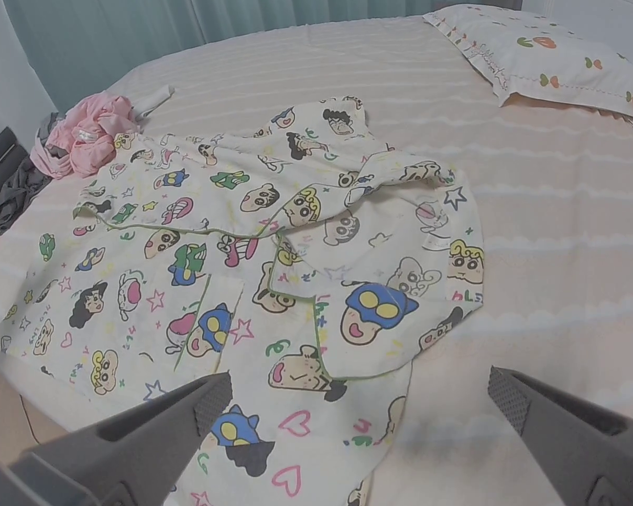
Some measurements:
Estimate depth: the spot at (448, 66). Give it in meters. Around 0.471 meters.
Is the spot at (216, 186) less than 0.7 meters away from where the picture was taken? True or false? True
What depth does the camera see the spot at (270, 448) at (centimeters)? I'd estimate 16.3 centimeters.
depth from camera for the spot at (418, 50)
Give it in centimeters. Close to 55.3 centimeters.
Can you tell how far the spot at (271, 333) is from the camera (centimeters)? 21.0 centimeters.
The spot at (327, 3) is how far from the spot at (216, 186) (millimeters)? ~1417 millimeters
